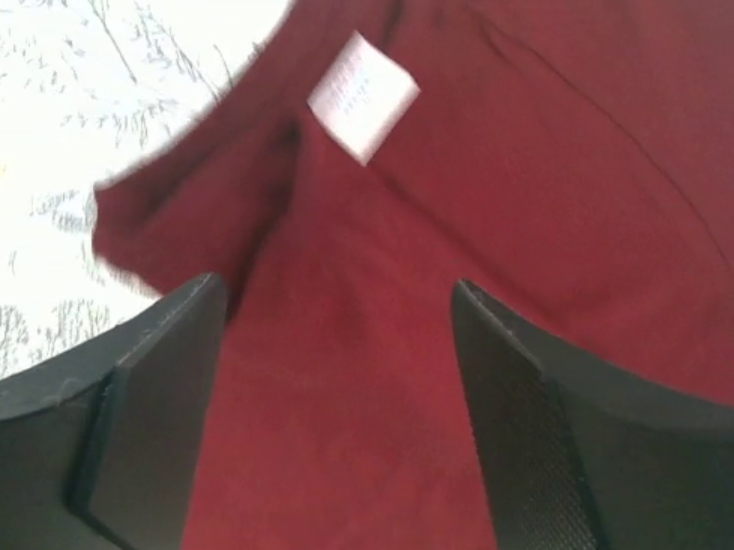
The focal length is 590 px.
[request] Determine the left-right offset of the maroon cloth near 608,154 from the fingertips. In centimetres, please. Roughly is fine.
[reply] It comes to 11cm right.
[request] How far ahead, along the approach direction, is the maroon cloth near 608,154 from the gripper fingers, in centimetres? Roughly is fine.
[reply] Looks like 10cm.
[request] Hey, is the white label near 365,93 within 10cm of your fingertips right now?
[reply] yes
